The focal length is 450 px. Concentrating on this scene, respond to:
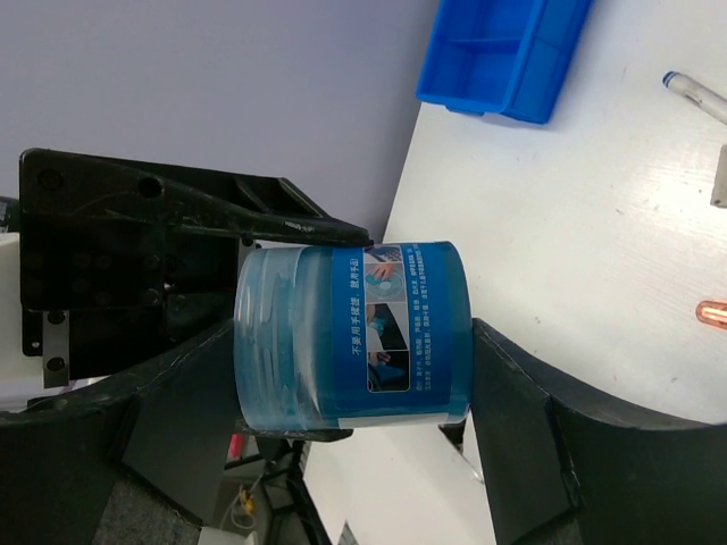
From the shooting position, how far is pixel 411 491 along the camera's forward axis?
75.3 cm

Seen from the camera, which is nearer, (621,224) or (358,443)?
(621,224)

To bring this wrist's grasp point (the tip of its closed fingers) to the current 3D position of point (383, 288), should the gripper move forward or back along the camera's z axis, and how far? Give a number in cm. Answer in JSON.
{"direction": "back", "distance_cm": 1.9}

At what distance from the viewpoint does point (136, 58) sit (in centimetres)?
61.5

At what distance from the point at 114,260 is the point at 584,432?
0.167 m

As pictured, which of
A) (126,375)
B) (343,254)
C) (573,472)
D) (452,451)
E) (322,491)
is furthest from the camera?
(322,491)

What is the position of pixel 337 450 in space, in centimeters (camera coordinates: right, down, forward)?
(-7.9, 40.1, 98.4)

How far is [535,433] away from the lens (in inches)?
3.25

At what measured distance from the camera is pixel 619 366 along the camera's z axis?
0.467 metres

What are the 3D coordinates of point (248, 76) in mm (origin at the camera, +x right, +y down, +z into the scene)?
(-196, -302, 693)

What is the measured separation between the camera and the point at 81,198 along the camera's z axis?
155mm

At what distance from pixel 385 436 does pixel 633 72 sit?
682mm

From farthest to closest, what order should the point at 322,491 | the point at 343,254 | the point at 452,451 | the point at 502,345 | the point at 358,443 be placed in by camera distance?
the point at 322,491 → the point at 358,443 → the point at 452,451 → the point at 343,254 → the point at 502,345

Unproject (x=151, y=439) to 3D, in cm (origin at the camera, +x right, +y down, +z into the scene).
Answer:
(-4.2, 3.2, 8.3)

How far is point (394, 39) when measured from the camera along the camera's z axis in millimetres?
774

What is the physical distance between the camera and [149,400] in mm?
83

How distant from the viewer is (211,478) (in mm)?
114

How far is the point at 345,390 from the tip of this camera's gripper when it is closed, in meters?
0.029

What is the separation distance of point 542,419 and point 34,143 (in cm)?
73.5

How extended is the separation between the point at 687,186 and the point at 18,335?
0.516 m

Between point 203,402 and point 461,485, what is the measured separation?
641mm

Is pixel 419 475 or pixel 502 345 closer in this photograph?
pixel 502 345

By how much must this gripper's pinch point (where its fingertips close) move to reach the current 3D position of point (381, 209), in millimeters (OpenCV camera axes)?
(21, -139, 745)

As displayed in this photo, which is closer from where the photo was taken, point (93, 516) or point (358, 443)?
point (93, 516)

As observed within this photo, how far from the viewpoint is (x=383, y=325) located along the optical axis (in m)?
0.126

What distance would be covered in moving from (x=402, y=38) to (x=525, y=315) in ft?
1.735

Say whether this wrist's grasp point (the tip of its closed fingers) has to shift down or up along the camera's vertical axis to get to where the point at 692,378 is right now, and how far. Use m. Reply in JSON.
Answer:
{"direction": "down", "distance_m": 0.082}
